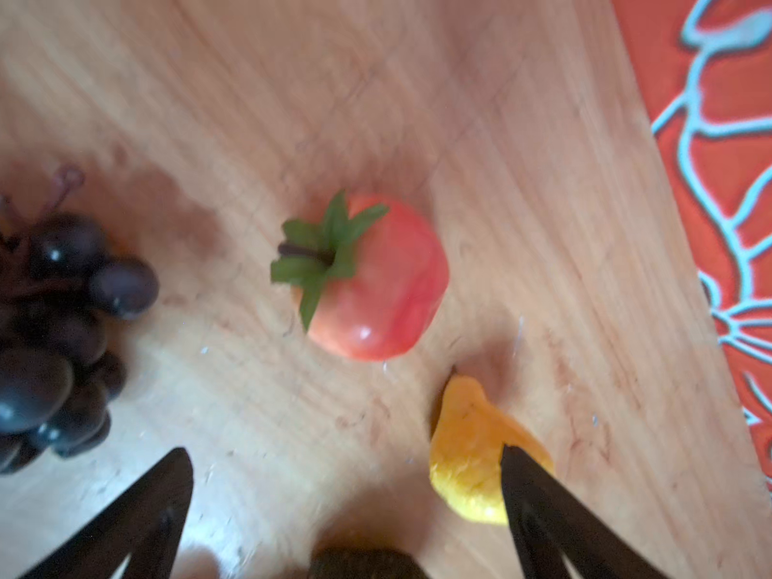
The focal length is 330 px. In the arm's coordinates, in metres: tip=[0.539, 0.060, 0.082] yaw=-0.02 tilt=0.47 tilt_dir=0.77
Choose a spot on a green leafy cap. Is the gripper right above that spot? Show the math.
Green leafy cap: pixel (339, 258)
Going straight down, the gripper lands at: (295, 375)
Gap right in the image ≈ 0.005 m
Gap up in the image ≈ 0.055 m
Image right, in the arm's axes = (cos(yaw), sin(yaw)) = (cos(-0.02), sin(-0.02)) = (1.000, -0.020)
Image up, in the arm's axes = (-sin(yaw), cos(yaw)) = (0.020, 1.000)
Move = gap right * image right + gap up * image up = 0.005 * (1.000, -0.020) + 0.055 * (0.020, 1.000) = (0.006, 0.055) m
Goal = tip + move = (0.539, 0.060) + (0.006, 0.055) = (0.545, 0.115) m
Length of the move = sqrt(0.006^2 + 0.055^2) = 0.055 m
Lined up (within 0.02 m)? 0.055 >= 0.02, so no
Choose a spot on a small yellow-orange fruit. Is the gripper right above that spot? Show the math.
Small yellow-orange fruit: pixel (470, 451)
Going straight down, the gripper lands at: (295, 375)
Gap right in the image ≈ 0.072 m
Gap up in the image ≈ -0.030 m
Image right, in the arm's axes = (cos(yaw), sin(yaw)) = (cos(-0.02), sin(-0.02)) = (1.000, -0.020)
Image up, in the arm's axes = (-sin(yaw), cos(yaw)) = (0.020, 1.000)
Move = gap right * image right + gap up * image up = 0.072 * (1.000, -0.020) + (-0.030) * (0.020, 1.000) = (0.071, -0.031) m
Goal = tip + move = (0.539, 0.060) + (0.071, -0.031) = (0.610, 0.029) m
Length of the move = sqrt(0.071^2 + (-0.031)^2) = 0.077 m
Lined up (within 0.02 m)? 0.077 >= 0.02, so no
